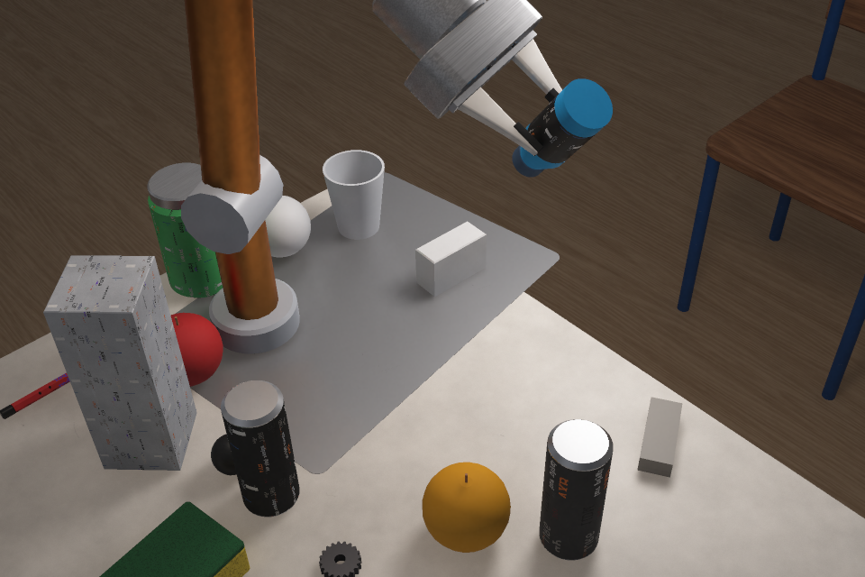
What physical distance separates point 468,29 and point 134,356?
0.391 m

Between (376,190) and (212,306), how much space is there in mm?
238

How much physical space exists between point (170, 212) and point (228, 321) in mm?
131

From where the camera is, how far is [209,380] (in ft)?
3.387

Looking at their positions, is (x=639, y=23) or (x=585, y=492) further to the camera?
(x=639, y=23)

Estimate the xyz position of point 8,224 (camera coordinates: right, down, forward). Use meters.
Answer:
(-1.126, -0.171, 2.607)

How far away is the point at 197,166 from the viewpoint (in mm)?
1077

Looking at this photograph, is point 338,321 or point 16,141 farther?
point 16,141

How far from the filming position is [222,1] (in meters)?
0.801

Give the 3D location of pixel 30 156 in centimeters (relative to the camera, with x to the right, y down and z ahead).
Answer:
(-116.6, -38.3, 284.5)

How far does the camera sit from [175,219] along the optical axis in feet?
3.431

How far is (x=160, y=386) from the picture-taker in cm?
88.1

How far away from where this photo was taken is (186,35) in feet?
11.099

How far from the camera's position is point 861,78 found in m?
3.079

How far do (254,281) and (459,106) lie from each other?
1.125ft

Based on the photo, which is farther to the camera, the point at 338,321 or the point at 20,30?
the point at 20,30

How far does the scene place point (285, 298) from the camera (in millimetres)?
1073
